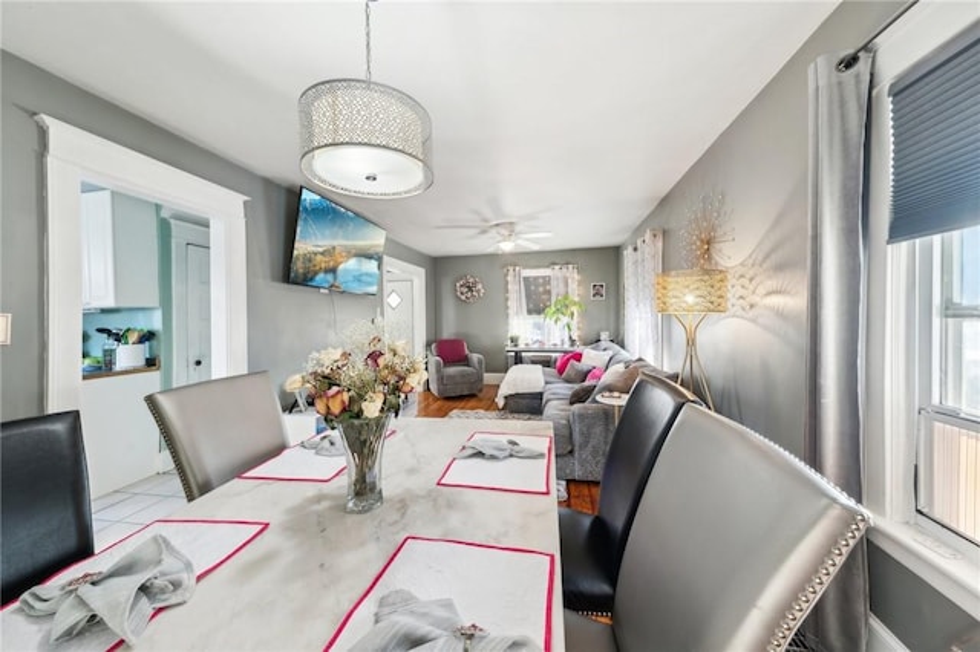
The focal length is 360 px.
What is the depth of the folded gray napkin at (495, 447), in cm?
136.7
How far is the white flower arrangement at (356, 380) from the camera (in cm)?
99.3
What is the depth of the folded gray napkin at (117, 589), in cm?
64.3
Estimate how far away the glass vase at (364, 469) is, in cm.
100.2
